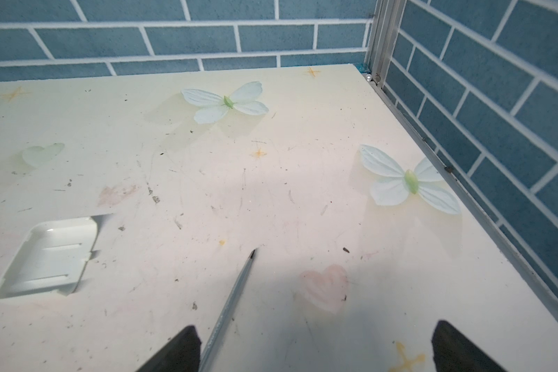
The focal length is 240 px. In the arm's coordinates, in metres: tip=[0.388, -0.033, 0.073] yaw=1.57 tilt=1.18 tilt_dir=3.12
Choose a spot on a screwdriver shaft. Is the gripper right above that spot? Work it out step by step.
Screwdriver shaft: pixel (229, 300)
Where the gripper would land: (305, 364)
Error right in the picture ≈ -0.051 m
Error up in the picture ≈ 0.034 m
Picture right, in the arm's axes = (cos(yaw), sin(yaw)) = (cos(1.57), sin(1.57)) = (0.001, 1.000)
Picture up, in the arm's axes = (-sin(yaw), cos(yaw)) = (-1.000, 0.001)
Move = error right × picture right + error up × picture up = -0.051 × (0.001, 1.000) + 0.034 × (-1.000, 0.001) = (-0.034, -0.051) m
Target = tip + move = (0.388, -0.033) + (-0.034, -0.051) = (0.354, -0.084) m
Distance to move = √((-0.034)² + (-0.051)²) = 0.061 m
Lined up (within 0.02 m)? 0.061 ≥ 0.02, so no
